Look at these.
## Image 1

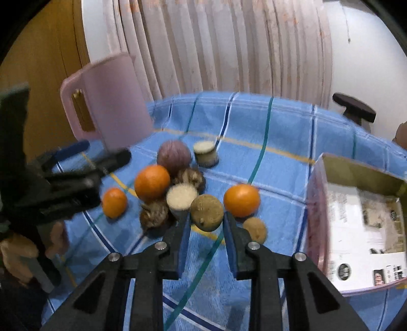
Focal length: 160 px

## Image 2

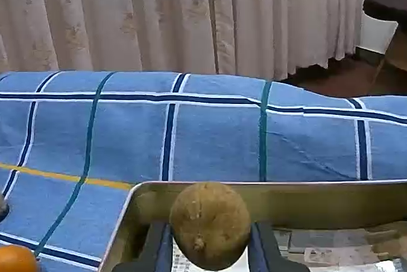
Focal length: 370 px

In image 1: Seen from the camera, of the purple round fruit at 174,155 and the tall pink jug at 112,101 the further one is the tall pink jug.
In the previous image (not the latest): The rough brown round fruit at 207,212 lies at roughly 11 cm from the camera.
